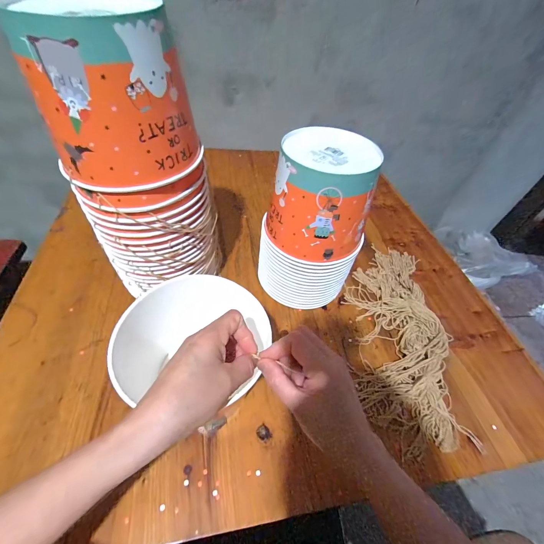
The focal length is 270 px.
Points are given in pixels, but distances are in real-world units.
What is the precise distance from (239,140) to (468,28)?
26.30 inches

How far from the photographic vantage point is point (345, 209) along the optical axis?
33.6 centimetres

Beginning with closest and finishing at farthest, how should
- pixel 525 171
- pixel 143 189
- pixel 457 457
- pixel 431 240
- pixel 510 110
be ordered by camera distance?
pixel 143 189 < pixel 457 457 < pixel 431 240 < pixel 510 110 < pixel 525 171

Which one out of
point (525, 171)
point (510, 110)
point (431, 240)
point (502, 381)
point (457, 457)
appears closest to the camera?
point (457, 457)

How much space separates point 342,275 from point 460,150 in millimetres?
1011

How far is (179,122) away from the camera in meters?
0.284

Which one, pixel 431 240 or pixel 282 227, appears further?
pixel 431 240

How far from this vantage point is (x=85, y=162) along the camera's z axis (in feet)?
0.872

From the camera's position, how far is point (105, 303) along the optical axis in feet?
1.484

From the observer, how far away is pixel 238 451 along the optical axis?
13.33 inches

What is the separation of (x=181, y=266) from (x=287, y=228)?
0.545ft

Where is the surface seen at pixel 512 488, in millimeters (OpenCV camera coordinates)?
(816, 735, 906)

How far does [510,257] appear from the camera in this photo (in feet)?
3.285

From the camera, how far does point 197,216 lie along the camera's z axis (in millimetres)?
374

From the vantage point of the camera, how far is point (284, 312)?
1.567ft

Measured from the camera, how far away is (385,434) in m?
0.361

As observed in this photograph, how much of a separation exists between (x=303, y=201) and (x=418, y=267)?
38.5 centimetres

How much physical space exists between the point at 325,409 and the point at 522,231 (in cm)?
280.4

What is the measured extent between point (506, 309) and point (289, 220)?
1.697m

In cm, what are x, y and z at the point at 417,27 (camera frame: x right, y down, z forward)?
(38.4, -64.6, 70.6)

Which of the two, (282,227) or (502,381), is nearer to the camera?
(282,227)

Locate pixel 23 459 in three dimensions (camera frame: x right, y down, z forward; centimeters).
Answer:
(-28.9, 21.8, 31.1)

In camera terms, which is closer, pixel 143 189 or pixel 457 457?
pixel 143 189
